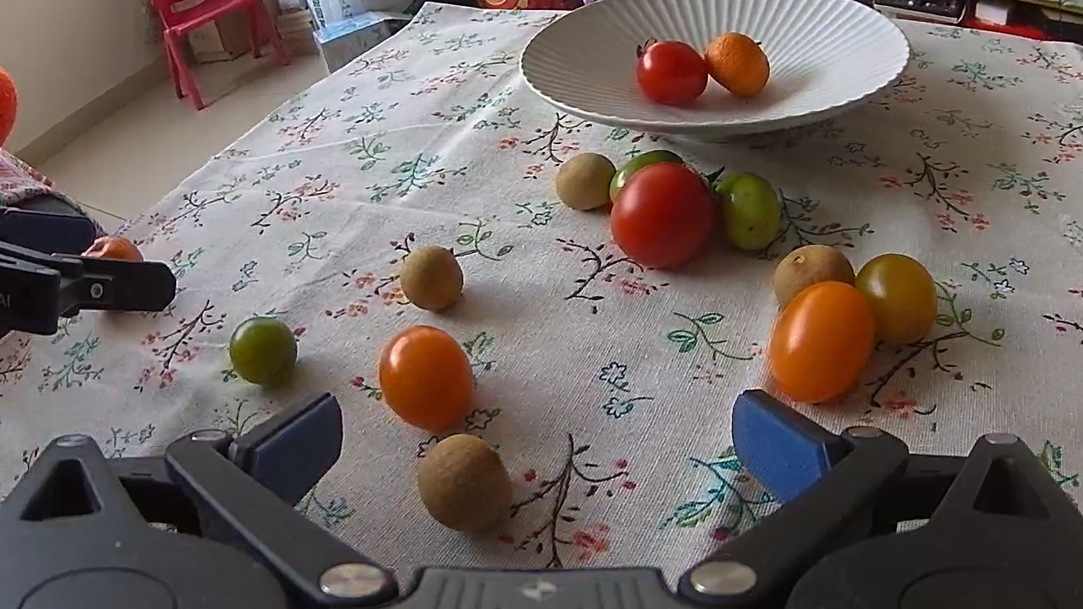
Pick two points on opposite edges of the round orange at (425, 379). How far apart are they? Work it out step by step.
Real size ~ 3.0 cm
Edges: (385, 400), (468, 358)
Size in the image = sqrt((468 - 385)**2 + (400 - 358)**2) = 93 px
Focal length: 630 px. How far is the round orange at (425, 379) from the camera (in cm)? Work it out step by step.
Distance = focal length * real size / size in the image = 630 * 3.0 / 93 = 20.3 cm
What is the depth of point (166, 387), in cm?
23.5
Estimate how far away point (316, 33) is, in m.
1.575
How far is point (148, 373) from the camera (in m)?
0.247
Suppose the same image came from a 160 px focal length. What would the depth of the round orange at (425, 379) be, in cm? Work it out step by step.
Distance = focal length * real size / size in the image = 160 * 3.0 / 93 = 5.2 cm
